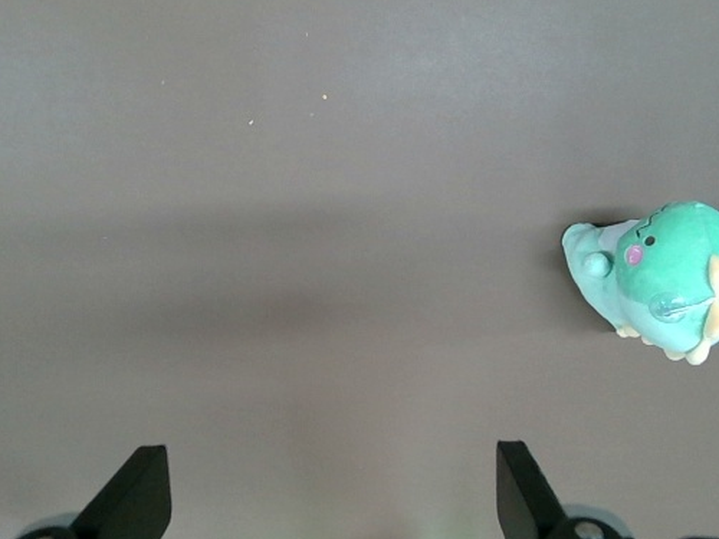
Would you say point (x=371, y=357) is behind point (x=644, y=315), depth-wise, from the camera's view?
Answer: Yes.
Distance of point (x=276, y=286) from the lens? Tell me briefly.
Answer: In camera coordinates, point (x=276, y=286) has a depth of 0.626 metres.
How far into the scene is point (x=124, y=98), counting from the camera? Tell me briefly.
Answer: The range from the camera to point (x=124, y=98) is 0.579 metres.
Looking at this photo, what's the depth of point (x=86, y=134)? Tell me briefly.
Answer: Point (x=86, y=134) sits 0.591 metres from the camera.
Find the real distance, not the image one, between point (x=124, y=98) and point (x=86, y=134). Tell me briefly.
Answer: Measured point to point, point (x=124, y=98) and point (x=86, y=134) are 0.058 metres apart.
